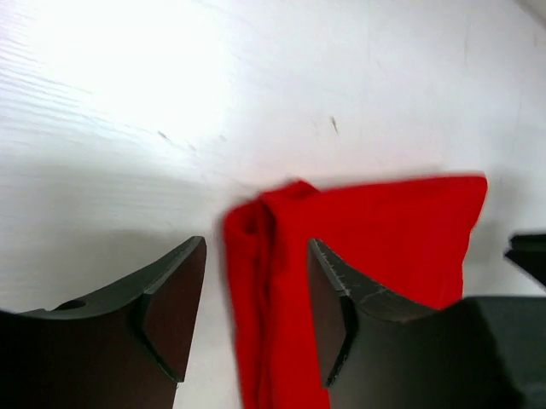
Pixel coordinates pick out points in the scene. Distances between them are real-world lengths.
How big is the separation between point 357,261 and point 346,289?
0.640 ft

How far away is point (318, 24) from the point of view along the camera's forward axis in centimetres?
22.6

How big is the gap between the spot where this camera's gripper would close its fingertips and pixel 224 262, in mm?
78

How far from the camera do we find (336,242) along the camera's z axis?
0.839ft

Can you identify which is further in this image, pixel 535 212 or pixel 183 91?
pixel 535 212

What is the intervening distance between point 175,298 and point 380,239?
216mm

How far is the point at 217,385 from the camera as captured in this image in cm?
23.7

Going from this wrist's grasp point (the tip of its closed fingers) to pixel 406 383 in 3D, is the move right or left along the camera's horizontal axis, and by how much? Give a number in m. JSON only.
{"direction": "right", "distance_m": 0.027}

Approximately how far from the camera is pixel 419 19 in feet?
0.891

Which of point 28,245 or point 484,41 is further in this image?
point 484,41

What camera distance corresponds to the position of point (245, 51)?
0.667 ft

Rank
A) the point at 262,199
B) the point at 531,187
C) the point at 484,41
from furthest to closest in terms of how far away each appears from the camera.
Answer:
the point at 531,187 → the point at 484,41 → the point at 262,199

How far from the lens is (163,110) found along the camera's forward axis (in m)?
0.186

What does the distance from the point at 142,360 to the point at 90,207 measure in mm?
123

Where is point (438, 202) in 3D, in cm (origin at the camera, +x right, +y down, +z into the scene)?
(15.7, -0.5, 30.4)

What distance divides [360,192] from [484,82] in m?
0.198

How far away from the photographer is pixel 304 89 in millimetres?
229

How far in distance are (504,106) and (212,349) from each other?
0.380 metres

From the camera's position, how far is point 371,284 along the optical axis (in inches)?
3.64

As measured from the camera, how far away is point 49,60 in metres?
0.157

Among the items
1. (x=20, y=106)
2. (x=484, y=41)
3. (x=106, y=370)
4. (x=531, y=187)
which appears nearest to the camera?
(x=106, y=370)

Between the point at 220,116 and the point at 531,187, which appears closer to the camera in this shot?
the point at 220,116

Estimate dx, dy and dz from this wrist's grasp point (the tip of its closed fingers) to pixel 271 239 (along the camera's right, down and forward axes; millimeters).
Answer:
(9, 4, 73)

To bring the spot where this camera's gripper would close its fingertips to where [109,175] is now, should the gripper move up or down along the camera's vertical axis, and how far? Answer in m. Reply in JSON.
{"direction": "up", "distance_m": 0.034}

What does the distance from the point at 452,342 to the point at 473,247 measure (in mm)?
403

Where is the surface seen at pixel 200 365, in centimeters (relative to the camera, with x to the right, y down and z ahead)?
(-4.5, 10.8, 22.7)

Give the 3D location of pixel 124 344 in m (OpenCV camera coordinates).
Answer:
(-0.029, 0.028, 0.068)
